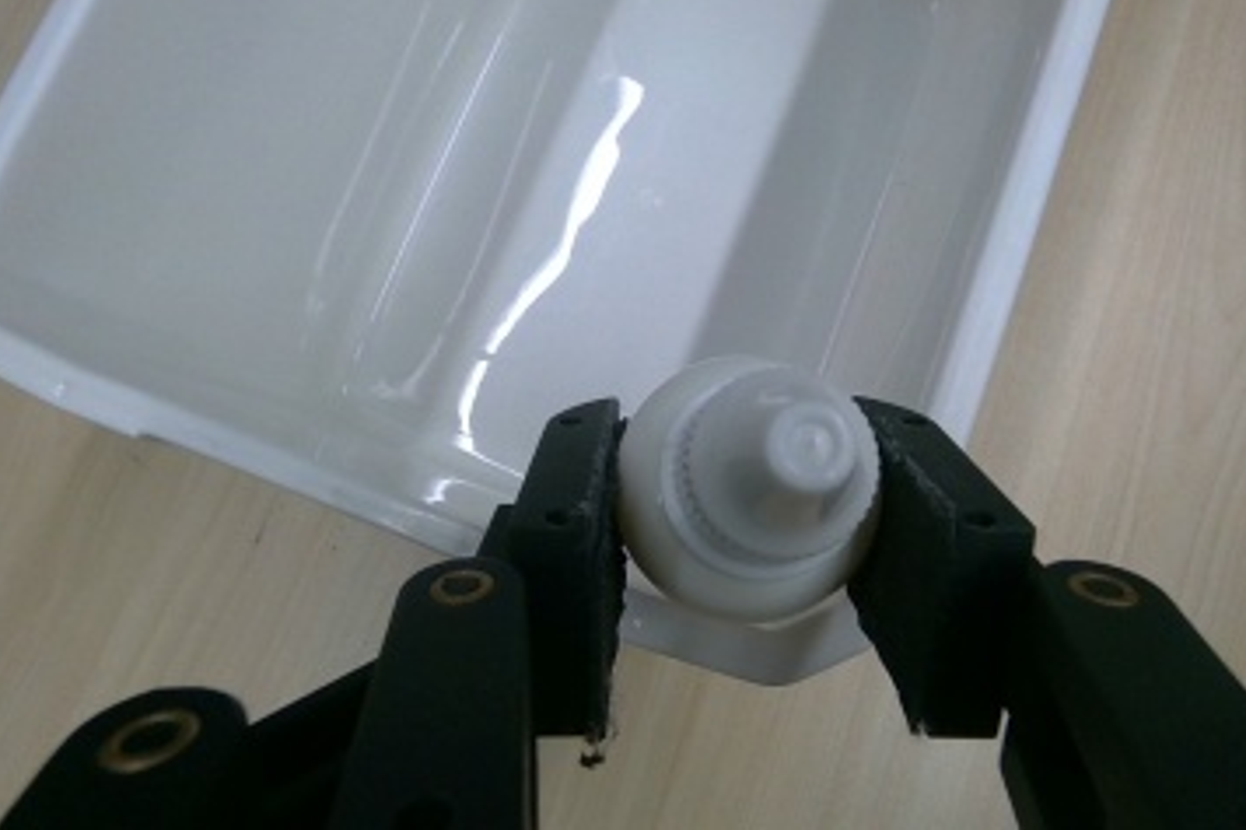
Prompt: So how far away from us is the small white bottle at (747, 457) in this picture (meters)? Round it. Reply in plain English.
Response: The small white bottle at (747, 457) has a depth from the camera of 0.08 m.

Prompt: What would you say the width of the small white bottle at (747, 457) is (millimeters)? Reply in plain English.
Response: In reality, the small white bottle at (747, 457) is 29 mm wide.

